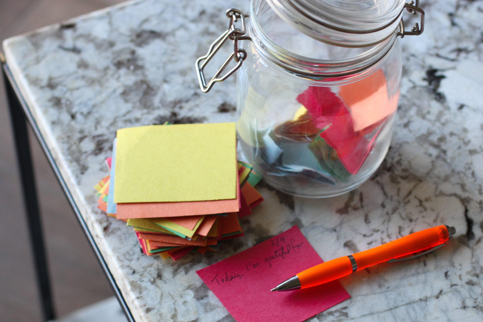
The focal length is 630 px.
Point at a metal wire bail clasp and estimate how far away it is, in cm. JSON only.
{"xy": [216, 47], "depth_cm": 39.9}
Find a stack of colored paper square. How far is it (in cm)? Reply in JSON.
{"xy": [178, 187], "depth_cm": 38.4}
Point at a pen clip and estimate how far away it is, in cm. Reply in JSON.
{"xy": [415, 256], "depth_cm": 39.5}
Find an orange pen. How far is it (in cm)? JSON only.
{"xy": [370, 258], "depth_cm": 38.5}
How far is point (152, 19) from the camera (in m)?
0.508
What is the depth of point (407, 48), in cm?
49.0
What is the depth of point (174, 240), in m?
0.377
